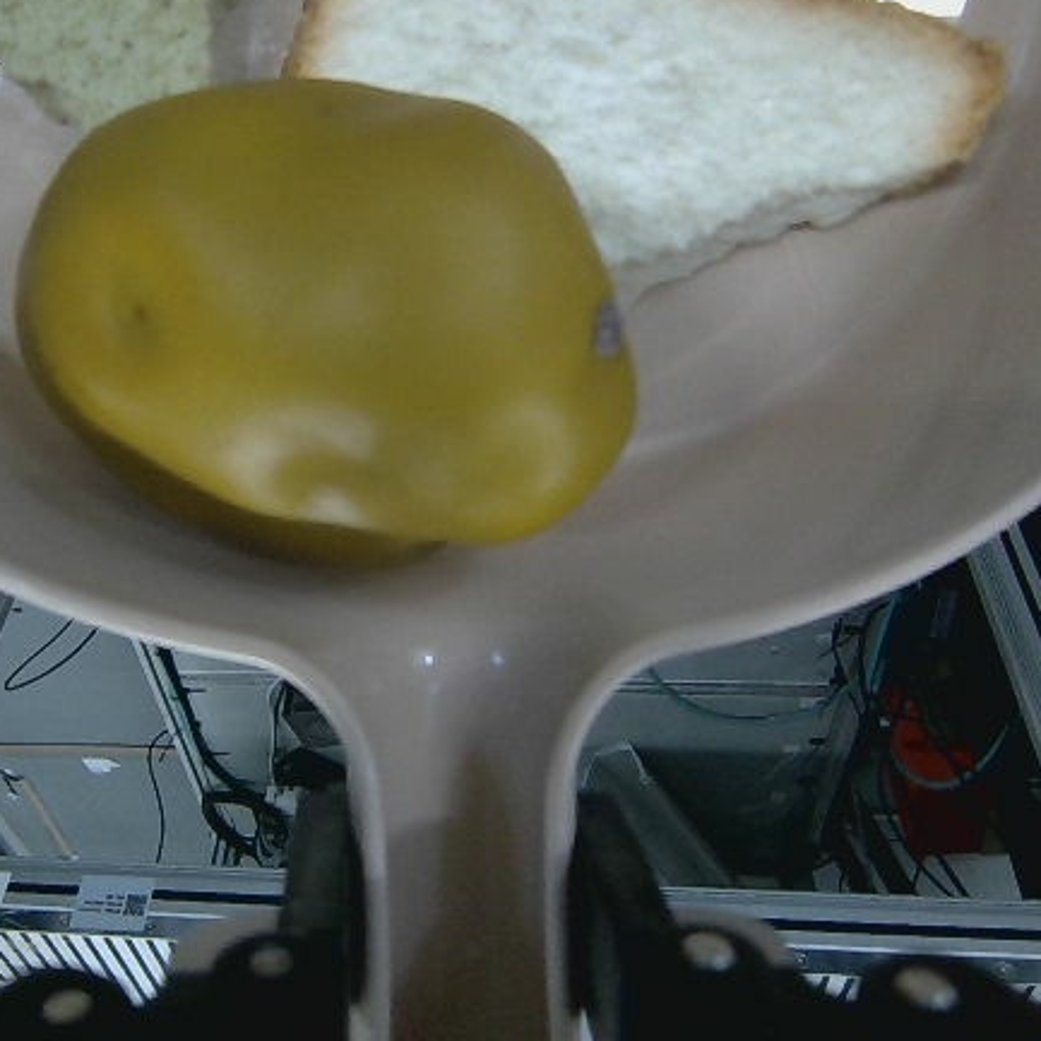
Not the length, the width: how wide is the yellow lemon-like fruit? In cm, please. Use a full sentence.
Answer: Width-wise, the yellow lemon-like fruit comes in at 8.1 cm.
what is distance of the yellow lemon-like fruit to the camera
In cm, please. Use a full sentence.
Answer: Looking through the camera, the yellow lemon-like fruit is about 13.8 cm away.
